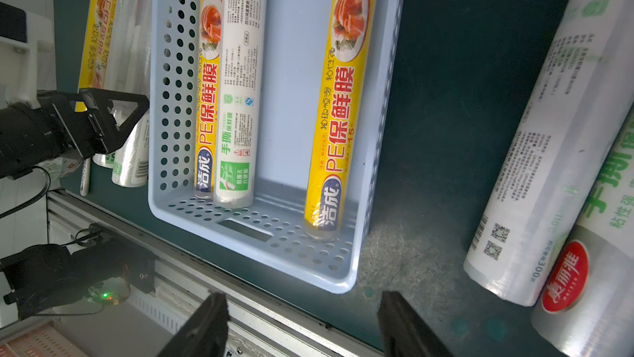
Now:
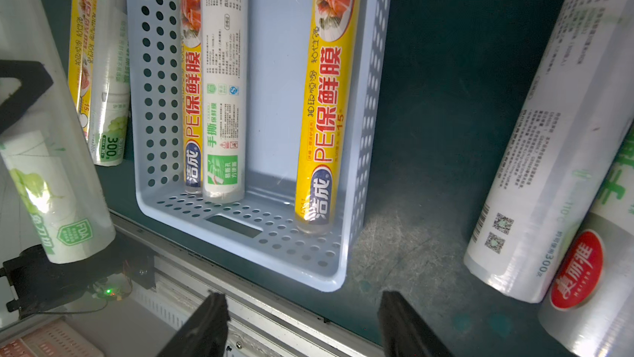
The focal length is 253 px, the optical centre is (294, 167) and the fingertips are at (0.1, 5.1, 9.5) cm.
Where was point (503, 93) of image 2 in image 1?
[500, 115]
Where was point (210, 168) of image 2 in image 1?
[223, 174]
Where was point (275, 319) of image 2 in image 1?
[277, 324]
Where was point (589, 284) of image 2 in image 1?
[576, 289]
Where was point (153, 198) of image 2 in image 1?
[164, 201]
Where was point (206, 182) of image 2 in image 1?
[217, 188]
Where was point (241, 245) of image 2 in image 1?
[254, 248]
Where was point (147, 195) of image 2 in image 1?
[158, 198]
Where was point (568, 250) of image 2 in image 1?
[558, 258]
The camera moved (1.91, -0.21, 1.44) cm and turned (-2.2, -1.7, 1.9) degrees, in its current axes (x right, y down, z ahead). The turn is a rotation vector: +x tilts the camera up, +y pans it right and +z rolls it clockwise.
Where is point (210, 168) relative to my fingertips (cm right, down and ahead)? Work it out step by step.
Same point in image 1: (223, 174)
Lens distortion: small
Corrected for the turn = (223, 174) rotated by (2.2, 1.7, -1.9) degrees = (231, 166)
Disparity in x = 231 − 210 = 21 px
Pixels from centre = 231 − 294 = -63 px
Depth = (focal length × move right − pixels from centre × move ahead) ÷ disparity = (253 × 1.91 − (-63) × 1.44) ÷ 21 = (483.23 − (-90.72)) ÷ 21 = 573.95 ÷ 21 = 27.3 cm
Right of the camera = (x − centre x) × depth ÷ focal length = (210 − 294) × 27.3 ÷ 253 = -9.1 cm
Down from the camera = (y − centre y) × depth ÷ focal length = (168 − 167) × 27.3 ÷ 253 = 0.1 cm
From the fingertips = (right, down, depth) − fingertips = (-9.1, 0.1, 27.3) − (0.1, 5.1, 9.5) = (-9.2, -5.0, 17.8) cm
Would closing now pinch that exact spot? no
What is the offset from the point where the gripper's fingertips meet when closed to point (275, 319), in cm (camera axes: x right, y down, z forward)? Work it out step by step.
Same point in image 1: (277, 324)
Lens distortion: small
Corrected for the turn = (277, 324) rotated by (2.2, 1.7, -1.9) degrees = (290, 311)
Disparity in x = 290 − 275 = 15 px
Pixels from centre = 290 − 294 = -4 px
Depth = (focal length × move right − pixels from centre × move ahead) ÷ disparity = (253 × 1.91 − (-4) × 1.44) ÷ 15 = (483.23 − (-5.76)) ÷ 15 = 488.99 ÷ 15 = 32.6 cm
Right of the camera ≈ -2.5 cm
Down from the camera ≈ 18.3 cm
From the fingertips = (right, down, depth) − fingertips = (-2.5, 18.3, 32.6) − (0.1, 5.1, 9.5) = (-2.6, 13.2, 23.1) cm
Would closing now pinch that exact spot? no
